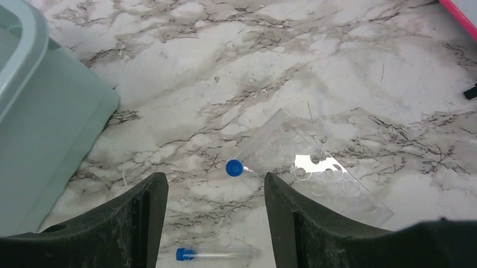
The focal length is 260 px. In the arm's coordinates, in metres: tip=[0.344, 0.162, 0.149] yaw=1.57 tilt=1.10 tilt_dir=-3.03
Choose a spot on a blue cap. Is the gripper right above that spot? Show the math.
Blue cap: at (184, 253)
Going straight down, the gripper lands at: (248, 189)
Error right in the picture ~ -0.066 m
Error up in the picture ~ -0.064 m
Picture right, in the arm's axes = (cos(yaw), sin(yaw)) = (cos(1.57), sin(1.57)) = (0.001, 1.000)
Picture up, in the arm's axes = (-sin(yaw), cos(yaw)) = (-1.000, 0.001)
Move = error right * picture right + error up * picture up = -0.066 * (0.001, 1.000) + (-0.064) * (-1.000, 0.001) = (0.064, -0.066) m
Target = tip + move = (0.344, 0.162) + (0.064, -0.066) = (0.408, 0.096) m
Distance to move = sqrt(0.064**2 + (-0.066)**2) = 0.092 m
Lined up (within 0.02 m)? 0.092 >= 0.02, so no
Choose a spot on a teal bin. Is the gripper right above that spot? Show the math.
Teal bin: at (43, 104)
Going straight down, the gripper lands at: (248, 189)
Error right in the picture ~ -0.155 m
Error up in the picture ~ 0.069 m
Picture right, in the arm's axes = (cos(yaw), sin(yaw)) = (cos(1.57), sin(1.57)) = (0.001, 1.000)
Picture up, in the arm's axes = (-sin(yaw), cos(yaw)) = (-1.000, 0.001)
Move = error right * picture right + error up * picture up = -0.155 * (0.001, 1.000) + 0.069 * (-1.000, 0.001) = (-0.069, -0.155) m
Target = tip + move = (0.344, 0.162) + (-0.069, -0.155) = (0.275, 0.007) m
Distance to move = sqrt((-0.069)**2 + (-0.155)**2) = 0.170 m
Lined up (within 0.02 m)? 0.170 >= 0.02, so no
